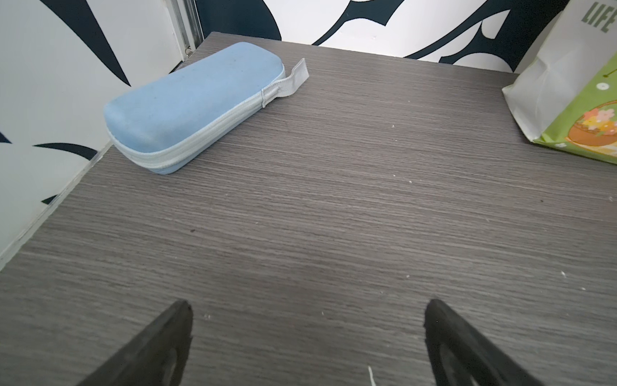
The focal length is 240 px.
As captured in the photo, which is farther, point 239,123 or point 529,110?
point 529,110

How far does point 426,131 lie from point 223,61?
227mm

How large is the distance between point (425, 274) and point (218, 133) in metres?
0.198

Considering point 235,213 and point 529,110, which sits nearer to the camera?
point 235,213

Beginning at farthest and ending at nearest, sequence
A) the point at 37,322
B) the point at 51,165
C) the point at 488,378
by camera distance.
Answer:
the point at 51,165
the point at 37,322
the point at 488,378

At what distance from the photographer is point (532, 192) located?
22.4 centimetres

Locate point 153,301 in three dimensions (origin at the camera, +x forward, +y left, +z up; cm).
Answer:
(15.1, 9.6, -6.2)

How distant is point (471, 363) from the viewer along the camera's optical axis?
0.072 meters

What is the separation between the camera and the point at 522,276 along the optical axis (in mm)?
178

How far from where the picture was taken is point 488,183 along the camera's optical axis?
227 mm

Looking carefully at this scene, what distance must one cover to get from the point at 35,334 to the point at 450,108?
39.8 cm

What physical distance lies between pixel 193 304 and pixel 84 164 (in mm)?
232

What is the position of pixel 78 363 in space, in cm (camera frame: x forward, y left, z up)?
(13.3, 12.3, -8.5)

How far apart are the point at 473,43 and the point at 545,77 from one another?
0.148m

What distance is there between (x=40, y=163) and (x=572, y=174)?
518mm

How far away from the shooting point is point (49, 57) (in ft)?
0.712

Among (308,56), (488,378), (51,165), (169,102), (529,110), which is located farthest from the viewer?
(308,56)

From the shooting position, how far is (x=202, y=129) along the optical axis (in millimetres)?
200

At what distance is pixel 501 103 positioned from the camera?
1.005 feet

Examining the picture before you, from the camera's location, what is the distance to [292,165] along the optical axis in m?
0.221

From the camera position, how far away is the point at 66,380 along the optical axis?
5.06 inches

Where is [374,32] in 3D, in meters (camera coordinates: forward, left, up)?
(0.367, -0.103, 0.235)

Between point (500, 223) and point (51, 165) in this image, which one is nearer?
point (500, 223)
